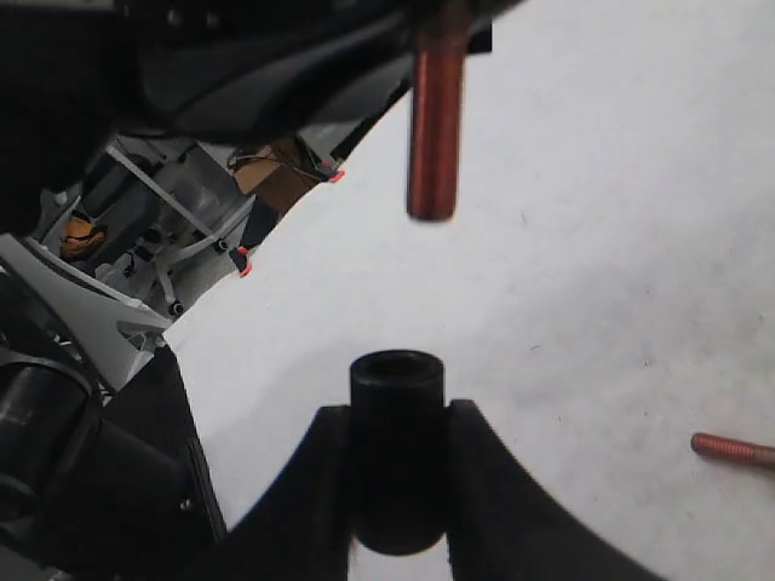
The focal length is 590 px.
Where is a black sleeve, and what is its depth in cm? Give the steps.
Position in the image: (399, 465)
Endpoints: (394, 350), (403, 554)
Size in pixels = sqrt((403 - 394)**2 + (554 - 350)**2) = 204 px
True size ~ 3.6 cm
Distance = focal length * true size / size in pixels = 590 * 3.6 / 204 = 10.4 cm
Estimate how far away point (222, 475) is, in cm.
44.3
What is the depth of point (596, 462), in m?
0.282
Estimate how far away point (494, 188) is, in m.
0.469
